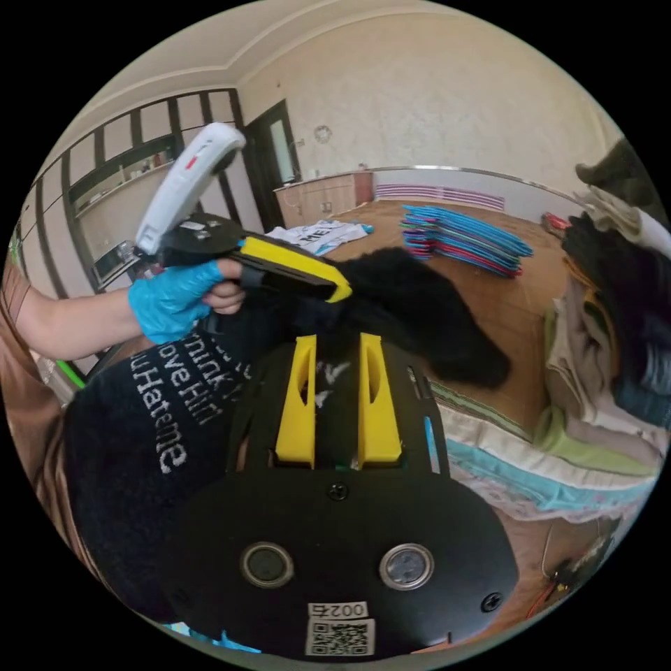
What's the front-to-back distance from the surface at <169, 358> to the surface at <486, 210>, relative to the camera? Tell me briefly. 107.6 cm, approximately.
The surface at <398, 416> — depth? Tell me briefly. 7.0 cm.
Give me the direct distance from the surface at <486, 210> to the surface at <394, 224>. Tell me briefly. Estimated: 142.6 cm.
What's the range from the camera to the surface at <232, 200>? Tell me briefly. 270.7 cm or so.
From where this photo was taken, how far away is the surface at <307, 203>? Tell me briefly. I'd say 222.2 cm.
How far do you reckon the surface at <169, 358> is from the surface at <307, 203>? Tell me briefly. My estimate is 262.8 cm.
